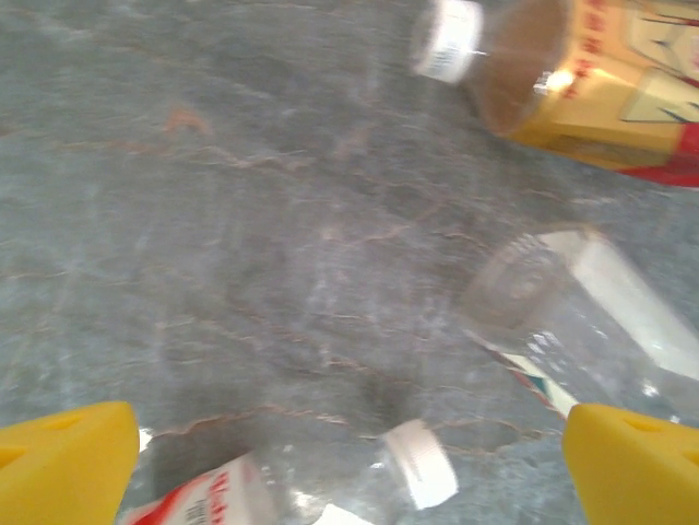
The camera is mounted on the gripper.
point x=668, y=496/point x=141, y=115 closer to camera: point x=668, y=496
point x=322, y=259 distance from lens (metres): 0.20
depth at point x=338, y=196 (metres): 0.20
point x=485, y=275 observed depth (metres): 0.20
